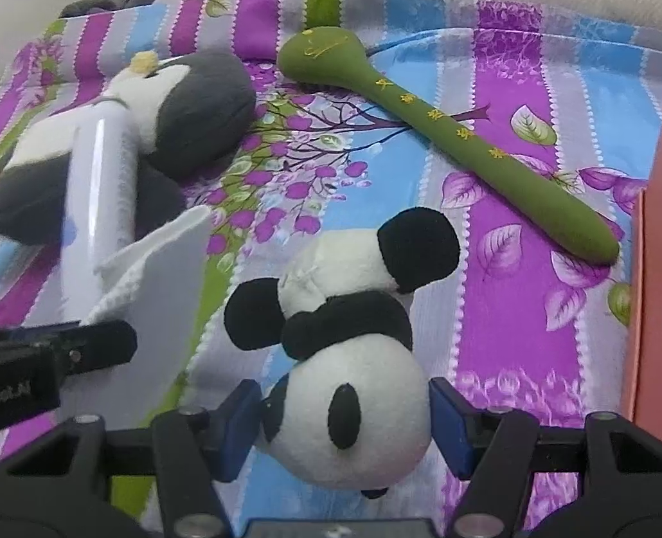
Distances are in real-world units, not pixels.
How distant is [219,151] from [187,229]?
9.78 inches

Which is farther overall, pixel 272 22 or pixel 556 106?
pixel 272 22

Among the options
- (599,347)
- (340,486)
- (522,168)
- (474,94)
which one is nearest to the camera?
(340,486)

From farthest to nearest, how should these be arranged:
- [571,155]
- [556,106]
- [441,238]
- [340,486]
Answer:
[556,106], [571,155], [441,238], [340,486]

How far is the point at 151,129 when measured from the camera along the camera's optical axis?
0.39 metres

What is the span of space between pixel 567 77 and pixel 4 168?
0.58 meters

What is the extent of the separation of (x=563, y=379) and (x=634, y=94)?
343mm

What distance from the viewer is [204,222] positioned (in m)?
0.22

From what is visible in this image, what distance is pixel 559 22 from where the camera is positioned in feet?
1.49

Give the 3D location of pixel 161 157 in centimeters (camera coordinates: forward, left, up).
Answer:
(40.3, 15.3, 10.0)

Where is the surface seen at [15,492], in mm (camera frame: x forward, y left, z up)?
(60, 52, -36)

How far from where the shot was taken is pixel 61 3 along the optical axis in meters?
1.29

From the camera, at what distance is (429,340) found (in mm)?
290

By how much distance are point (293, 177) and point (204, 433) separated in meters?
0.34

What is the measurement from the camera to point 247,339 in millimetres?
193

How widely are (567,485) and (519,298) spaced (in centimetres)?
13.3

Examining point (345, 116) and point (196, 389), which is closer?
point (196, 389)

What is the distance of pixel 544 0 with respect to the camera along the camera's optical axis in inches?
17.99

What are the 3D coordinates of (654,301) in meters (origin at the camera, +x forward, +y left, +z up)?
(0.215, -0.174, -0.017)

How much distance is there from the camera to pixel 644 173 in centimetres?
33.7

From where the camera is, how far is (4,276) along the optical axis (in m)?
0.42

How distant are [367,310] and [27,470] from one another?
11.2 centimetres

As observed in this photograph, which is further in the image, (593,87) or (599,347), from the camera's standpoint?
(593,87)
